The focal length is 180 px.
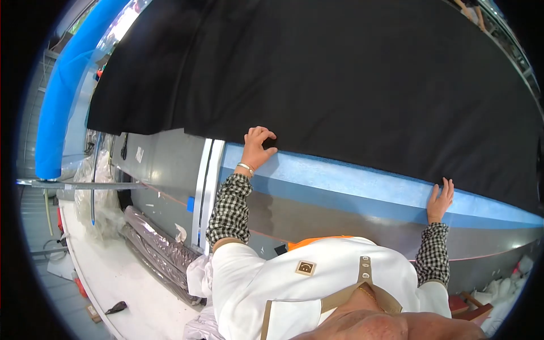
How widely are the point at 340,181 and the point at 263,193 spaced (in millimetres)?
247

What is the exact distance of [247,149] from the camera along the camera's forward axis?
0.511m

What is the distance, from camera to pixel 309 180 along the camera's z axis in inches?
21.09

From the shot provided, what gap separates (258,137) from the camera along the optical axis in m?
0.502

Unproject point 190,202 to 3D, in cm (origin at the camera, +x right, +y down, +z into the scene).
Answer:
(-37.2, 13.7, 60.8)

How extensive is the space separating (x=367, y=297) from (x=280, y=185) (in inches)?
16.78

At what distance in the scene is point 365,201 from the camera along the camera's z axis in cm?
49.7

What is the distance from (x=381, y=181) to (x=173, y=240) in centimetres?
190.9

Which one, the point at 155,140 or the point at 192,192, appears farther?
the point at 155,140

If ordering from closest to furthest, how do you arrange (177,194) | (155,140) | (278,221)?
(278,221)
(177,194)
(155,140)

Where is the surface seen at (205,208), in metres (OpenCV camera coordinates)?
(-0.292, 0.150, 0.585)

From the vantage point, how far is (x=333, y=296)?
0.542 feet

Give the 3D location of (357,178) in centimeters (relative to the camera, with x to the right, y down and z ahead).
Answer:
(22.2, 3.2, 50.2)

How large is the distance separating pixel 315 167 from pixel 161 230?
2.061 m

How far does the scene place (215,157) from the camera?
0.587 meters

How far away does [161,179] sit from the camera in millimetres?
662

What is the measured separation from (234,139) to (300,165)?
0.249 metres

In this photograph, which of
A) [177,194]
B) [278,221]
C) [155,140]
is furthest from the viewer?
[155,140]

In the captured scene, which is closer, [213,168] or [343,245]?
[343,245]

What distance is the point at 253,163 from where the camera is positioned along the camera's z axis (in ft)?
1.612

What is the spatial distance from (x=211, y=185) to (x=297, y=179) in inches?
12.11

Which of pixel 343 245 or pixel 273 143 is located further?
pixel 273 143

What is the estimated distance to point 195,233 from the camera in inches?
23.18
